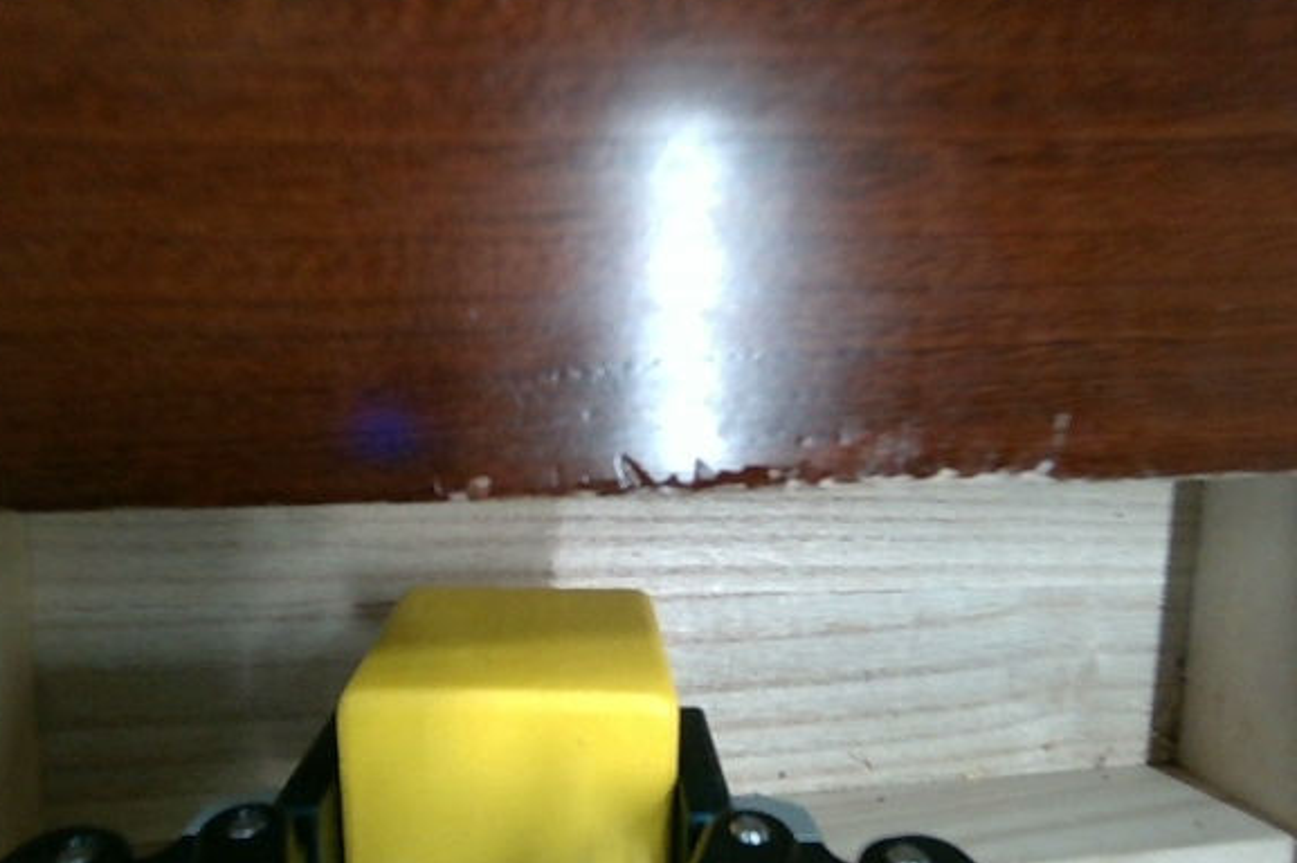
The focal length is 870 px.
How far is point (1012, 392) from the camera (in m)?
0.13
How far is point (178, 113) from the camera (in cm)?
11.2
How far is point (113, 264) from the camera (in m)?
0.11
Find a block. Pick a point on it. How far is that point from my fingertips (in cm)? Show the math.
Where the fingertips would meet: pixel (525, 754), depth ≈ 16.4 cm
Block: pixel (504, 715), depth ≈ 12.5 cm
Ahead = object depth − fingertip depth = 12.5 − 16.4 = -3.9 cm
Right of the fingertips ≈ -0.1 cm
Down from the fingertips ≈ -2.0 cm
Straight-line distance = √(ahead² + right² + down²) = √((-3.9)² + (-0.1)² + (-2.0)²) = 4.4 cm
